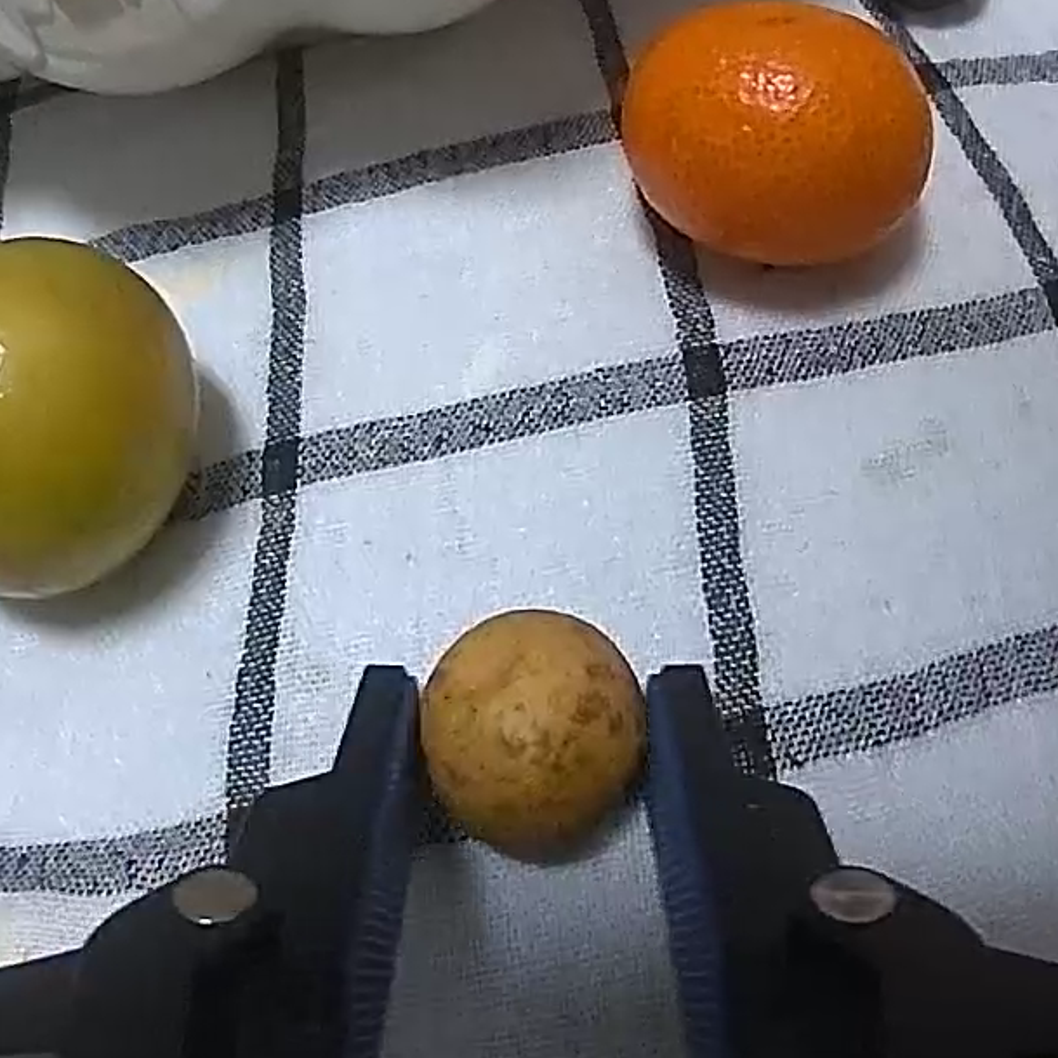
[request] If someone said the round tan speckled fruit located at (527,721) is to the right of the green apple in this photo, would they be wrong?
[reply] no
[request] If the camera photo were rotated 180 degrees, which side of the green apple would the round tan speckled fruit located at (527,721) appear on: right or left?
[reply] left
